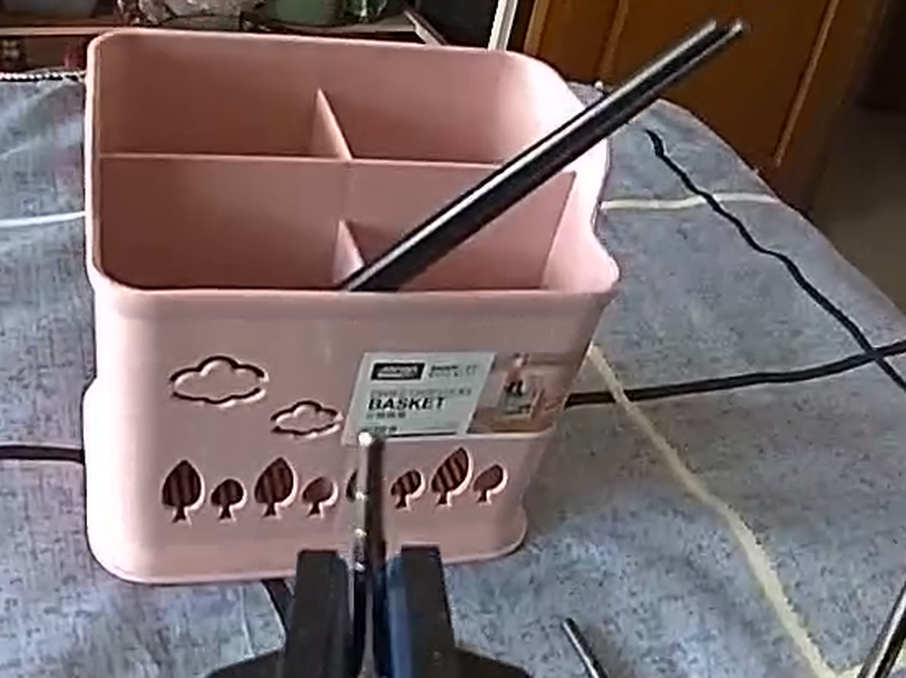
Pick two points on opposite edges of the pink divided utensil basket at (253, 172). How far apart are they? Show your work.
Actual span ≈ 13.7 cm
Edges: (96, 305), (604, 309)
Span in pixels = √((604 − 96)² + (309 − 305)²) = 508 px
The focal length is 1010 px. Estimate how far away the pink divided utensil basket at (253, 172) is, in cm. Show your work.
Distance = focal length × actual span / span in pixels = 1010 × 13.7 / 508 = 27.2 cm
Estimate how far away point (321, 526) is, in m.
0.311
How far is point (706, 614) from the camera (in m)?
0.320
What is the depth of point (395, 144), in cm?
33.3
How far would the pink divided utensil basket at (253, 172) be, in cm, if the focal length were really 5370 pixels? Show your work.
Distance = focal length × actual span / span in pixels = 5370 × 13.7 / 508 = 144.8 cm
